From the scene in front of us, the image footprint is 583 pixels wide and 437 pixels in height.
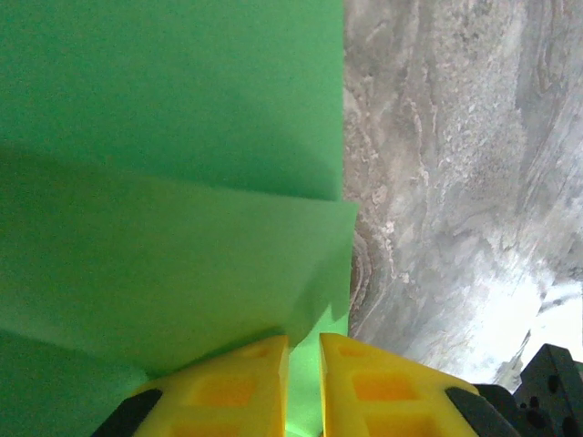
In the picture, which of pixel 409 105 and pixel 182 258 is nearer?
pixel 182 258

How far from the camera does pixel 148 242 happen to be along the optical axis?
0.176 feet

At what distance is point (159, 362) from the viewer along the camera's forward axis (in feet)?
0.210

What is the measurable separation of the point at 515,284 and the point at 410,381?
0.297 meters

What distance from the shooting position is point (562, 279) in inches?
22.46

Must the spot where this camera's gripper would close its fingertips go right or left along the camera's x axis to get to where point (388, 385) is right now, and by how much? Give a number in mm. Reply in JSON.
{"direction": "right", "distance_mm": 17}

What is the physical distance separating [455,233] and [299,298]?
9.6 centimetres

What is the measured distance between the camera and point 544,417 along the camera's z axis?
0.406 ft

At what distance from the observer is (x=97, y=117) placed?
0.043 meters

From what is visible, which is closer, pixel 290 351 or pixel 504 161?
pixel 290 351

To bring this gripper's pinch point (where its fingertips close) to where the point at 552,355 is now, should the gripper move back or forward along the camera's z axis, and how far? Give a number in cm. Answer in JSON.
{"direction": "forward", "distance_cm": 4.1}

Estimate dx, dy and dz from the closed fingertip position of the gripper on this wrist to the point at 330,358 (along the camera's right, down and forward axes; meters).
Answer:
(0.006, -0.006, -0.018)

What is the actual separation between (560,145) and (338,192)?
21.3 cm

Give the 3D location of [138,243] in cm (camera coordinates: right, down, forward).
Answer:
(-2.3, 0.4, 5.3)

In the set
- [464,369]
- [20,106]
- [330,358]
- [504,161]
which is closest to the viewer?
[20,106]

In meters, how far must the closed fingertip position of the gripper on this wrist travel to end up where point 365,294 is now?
0.033

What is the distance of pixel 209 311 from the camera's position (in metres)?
0.067

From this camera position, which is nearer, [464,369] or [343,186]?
[343,186]

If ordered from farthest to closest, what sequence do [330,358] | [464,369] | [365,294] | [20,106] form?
[464,369], [365,294], [330,358], [20,106]

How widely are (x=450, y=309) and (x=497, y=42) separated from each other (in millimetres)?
135

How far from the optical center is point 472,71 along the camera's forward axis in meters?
0.106

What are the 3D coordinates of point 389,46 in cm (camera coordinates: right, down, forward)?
(2.0, -3.7, 7.7)

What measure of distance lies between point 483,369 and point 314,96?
42.2 cm

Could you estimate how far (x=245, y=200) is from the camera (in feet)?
0.204

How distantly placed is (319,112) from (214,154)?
0.023 m

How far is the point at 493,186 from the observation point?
0.160 metres

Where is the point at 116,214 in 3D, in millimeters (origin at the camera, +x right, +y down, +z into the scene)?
(-25, -1, 49)
